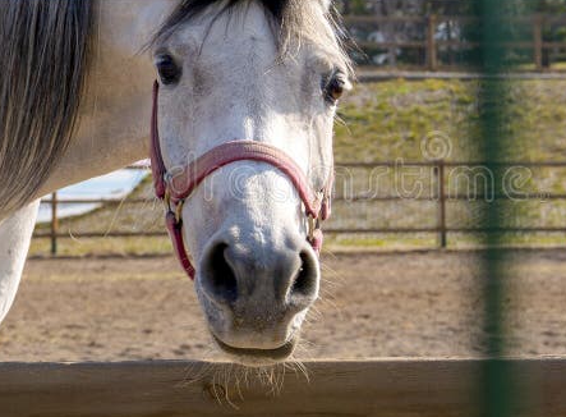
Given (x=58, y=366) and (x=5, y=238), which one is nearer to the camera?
(x=58, y=366)

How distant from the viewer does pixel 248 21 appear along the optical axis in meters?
2.18

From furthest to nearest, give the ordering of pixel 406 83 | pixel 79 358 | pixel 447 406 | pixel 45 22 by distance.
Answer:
pixel 406 83 → pixel 79 358 → pixel 45 22 → pixel 447 406

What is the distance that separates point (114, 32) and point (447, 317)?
22.5 ft

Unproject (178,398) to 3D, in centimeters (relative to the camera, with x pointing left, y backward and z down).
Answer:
(19, -184, 34)

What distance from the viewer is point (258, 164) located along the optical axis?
2.04m

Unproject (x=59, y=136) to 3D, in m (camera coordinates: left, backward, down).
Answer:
(0.62, -2.87, -0.20)

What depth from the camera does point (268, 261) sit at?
1.91 m

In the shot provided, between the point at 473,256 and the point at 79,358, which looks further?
the point at 79,358

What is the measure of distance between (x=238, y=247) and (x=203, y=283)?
12 centimetres

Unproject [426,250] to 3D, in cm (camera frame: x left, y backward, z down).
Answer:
(-199, -1398, 58)

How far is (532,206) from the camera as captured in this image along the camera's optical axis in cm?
1520

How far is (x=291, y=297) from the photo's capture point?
6.48 feet

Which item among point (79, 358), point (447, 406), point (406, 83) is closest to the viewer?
point (447, 406)

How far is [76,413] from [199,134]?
647 millimetres

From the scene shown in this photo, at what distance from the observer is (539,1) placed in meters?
28.9

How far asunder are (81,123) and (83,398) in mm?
1233

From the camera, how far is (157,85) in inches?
96.1

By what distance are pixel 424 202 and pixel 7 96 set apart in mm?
14447

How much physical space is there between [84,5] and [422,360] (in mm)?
1489

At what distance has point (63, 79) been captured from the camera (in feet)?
9.28

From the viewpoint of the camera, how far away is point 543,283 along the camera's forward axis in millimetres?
11160

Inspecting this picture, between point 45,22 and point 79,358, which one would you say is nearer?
point 45,22
